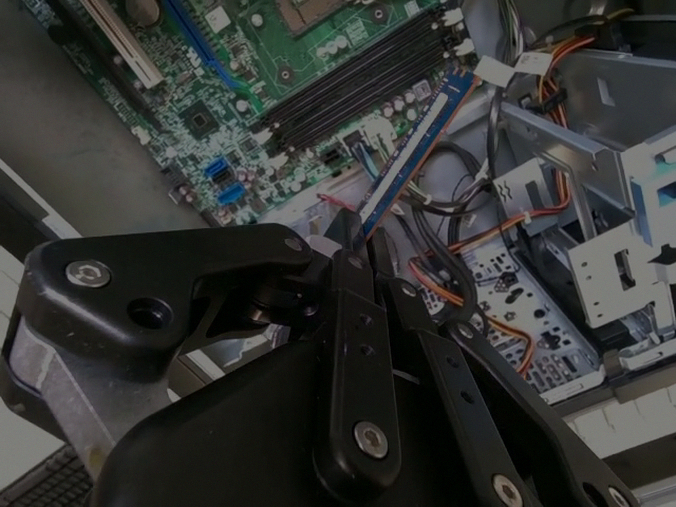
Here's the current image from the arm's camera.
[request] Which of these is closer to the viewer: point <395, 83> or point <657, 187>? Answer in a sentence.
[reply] Between point <395, 83> and point <657, 187>, the one that comes first in depth is point <657, 187>.
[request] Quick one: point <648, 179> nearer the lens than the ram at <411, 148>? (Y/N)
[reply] N.
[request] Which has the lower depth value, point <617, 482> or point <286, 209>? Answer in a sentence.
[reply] Looking at point <617, 482> and point <286, 209>, the camera sits closer to point <617, 482>.
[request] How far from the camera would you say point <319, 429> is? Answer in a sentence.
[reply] The estimated depth of point <319, 429> from the camera is 6.7 cm.
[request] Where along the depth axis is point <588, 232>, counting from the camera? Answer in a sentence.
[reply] The distance from the camera to point <588, 232> comes out to 26.9 cm.
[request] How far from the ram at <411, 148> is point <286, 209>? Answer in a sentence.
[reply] Taking depth into account, point <286, 209> and the ram at <411, 148> are 21.6 cm apart.
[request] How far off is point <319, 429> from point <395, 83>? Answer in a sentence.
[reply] The estimated distance from point <319, 429> to point <395, 83> is 28.0 cm.
